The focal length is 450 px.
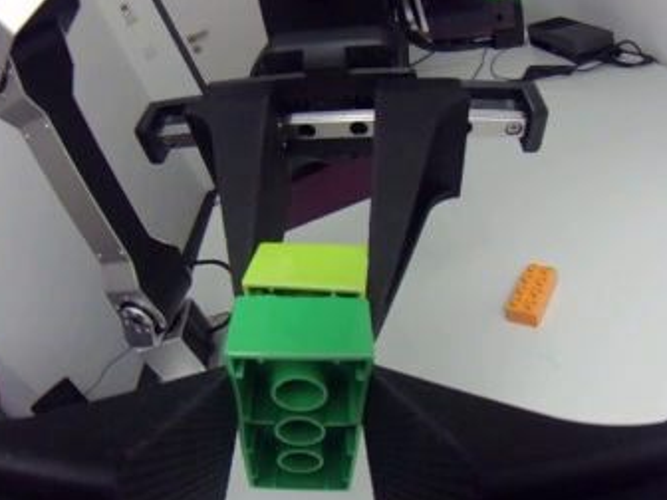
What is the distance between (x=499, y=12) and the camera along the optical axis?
212mm

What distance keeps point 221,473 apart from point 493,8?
0.245 metres

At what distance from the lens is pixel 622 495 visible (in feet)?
0.126

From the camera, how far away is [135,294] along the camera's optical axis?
1.341ft

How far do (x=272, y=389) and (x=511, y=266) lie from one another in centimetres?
42.9

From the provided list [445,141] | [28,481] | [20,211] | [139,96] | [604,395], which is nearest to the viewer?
[28,481]

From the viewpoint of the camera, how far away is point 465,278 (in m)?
0.490

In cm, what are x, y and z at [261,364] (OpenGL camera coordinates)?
(-1.8, -2.9, -11.1)

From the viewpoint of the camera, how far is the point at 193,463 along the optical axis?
0.072 meters

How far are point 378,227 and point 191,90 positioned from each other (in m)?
2.832

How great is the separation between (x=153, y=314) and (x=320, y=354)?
1.216ft

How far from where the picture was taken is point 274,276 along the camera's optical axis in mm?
118

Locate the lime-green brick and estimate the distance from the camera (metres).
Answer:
(302,272), 0.119 metres

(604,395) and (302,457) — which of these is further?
(604,395)

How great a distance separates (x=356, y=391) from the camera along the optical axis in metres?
0.106

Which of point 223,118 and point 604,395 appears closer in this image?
point 223,118

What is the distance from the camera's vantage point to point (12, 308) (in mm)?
1274

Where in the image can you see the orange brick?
(531, 294)

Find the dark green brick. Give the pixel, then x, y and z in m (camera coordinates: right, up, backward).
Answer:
(298,397), at (-0.008, -0.037, -0.109)

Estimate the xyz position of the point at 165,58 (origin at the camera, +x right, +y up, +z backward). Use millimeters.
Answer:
(-1023, 1193, -2485)
